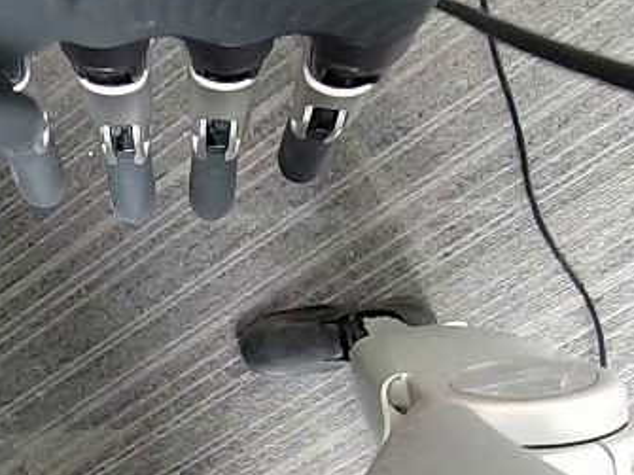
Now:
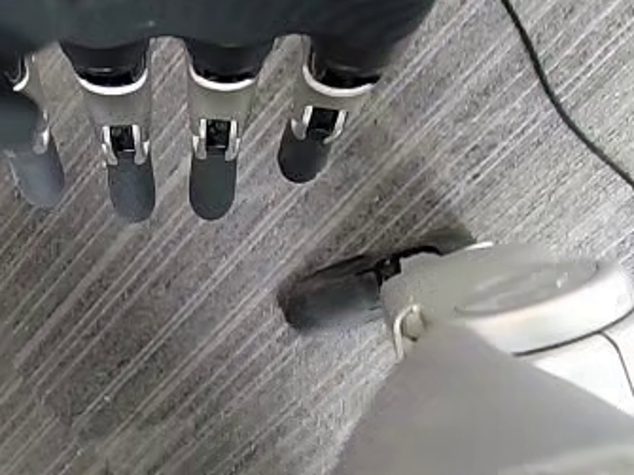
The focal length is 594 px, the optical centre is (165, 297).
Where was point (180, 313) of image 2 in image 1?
[135, 322]
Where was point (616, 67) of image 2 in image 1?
[593, 184]
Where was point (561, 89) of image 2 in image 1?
[540, 192]
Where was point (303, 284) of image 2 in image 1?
[265, 321]
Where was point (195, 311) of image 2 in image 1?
[151, 323]
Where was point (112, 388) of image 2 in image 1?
[47, 384]
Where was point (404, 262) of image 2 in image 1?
[369, 322]
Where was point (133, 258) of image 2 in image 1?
[99, 256]
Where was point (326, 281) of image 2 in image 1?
[288, 322]
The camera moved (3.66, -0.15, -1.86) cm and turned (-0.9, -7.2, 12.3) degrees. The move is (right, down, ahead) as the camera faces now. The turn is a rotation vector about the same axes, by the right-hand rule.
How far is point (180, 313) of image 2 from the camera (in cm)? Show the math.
Match in image 1: (135, 322)
Lens distortion: small
Corrected for the turn = (135, 322) rotated by (0.9, 7.2, -12.3) degrees = (214, 311)
Shift in x = 214 - 180 = 34 px
Pixels from centre = 214 - 165 = 49 px
Depth = (focal length * move right - pixels from centre * move ahead) / shift = (594 * 3.66 - 49 * (-1.86)) / 34 = (2174.04 - (-91.14)) / 34 = 2265.18 / 34 = 66.6 cm
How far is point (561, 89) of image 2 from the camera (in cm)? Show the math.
Match in image 1: (540, 192)
Lens distortion: small
Corrected for the turn = (540, 192) rotated by (0.9, 7.2, -12.3) degrees = (619, 79)
Shift in x = 619 - 561 = 58 px
Pixels from centre = 619 - 165 = 454 px
Depth = (focal length * move right - pixels from centre * move ahead) / shift = (594 * 3.66 - 454 * (-1.86)) / 58 = (2174.04 - (-844.44)) / 58 = 3018.48 / 58 = 52.0 cm
